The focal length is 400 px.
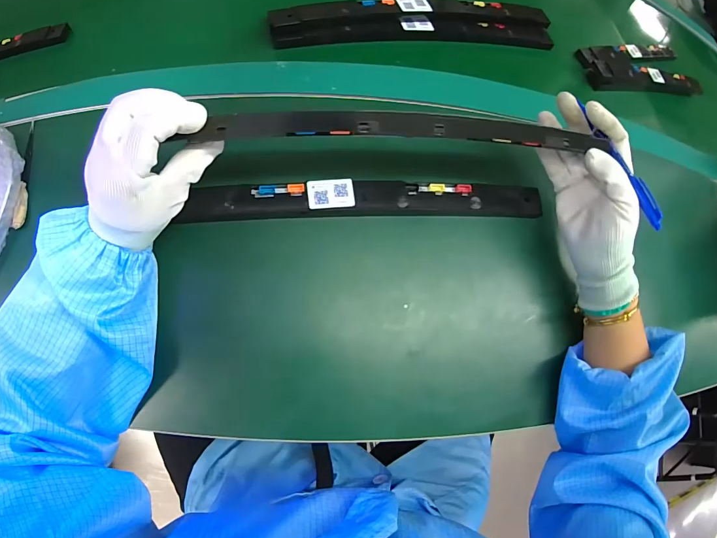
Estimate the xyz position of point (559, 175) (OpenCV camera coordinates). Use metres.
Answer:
(0.177, -0.080, 0.309)

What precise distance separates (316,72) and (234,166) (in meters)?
0.121

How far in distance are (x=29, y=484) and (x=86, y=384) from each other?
0.097 m

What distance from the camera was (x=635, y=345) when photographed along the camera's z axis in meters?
0.283

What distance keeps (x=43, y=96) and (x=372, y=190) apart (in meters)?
0.369

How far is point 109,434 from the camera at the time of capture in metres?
0.261

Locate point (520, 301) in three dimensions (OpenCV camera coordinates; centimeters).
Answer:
(14.6, 2.8, 33.6)

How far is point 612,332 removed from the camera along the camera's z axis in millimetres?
292

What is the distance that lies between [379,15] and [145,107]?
27.6cm

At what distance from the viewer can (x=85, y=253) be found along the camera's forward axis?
0.224m

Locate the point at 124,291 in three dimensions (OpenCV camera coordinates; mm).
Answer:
(-161, 15, 244)

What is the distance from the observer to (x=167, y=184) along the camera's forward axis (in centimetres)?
23.7

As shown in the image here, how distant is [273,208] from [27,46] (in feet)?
1.325

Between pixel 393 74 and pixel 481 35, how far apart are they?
0.158 m

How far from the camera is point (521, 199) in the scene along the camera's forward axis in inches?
13.31

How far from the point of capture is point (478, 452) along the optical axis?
21.51 inches

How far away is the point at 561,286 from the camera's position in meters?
0.347

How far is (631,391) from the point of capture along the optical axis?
27.5cm
